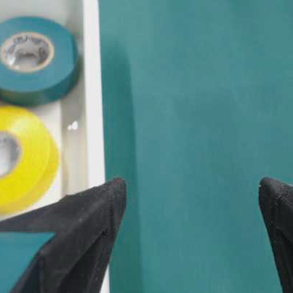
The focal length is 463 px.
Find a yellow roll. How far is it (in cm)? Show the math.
Pixel: (31, 156)
Endpoints: (5, 106), (5, 213)
Size in pixels = 213 - 106 = 107 px
Actual size ~ 7.4 cm
Distance = focal length * actual size / size in pixels = 463 * 7.4 / 107 = 32.0 cm
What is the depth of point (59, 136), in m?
0.331
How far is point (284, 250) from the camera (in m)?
0.143
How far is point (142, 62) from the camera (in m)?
0.348
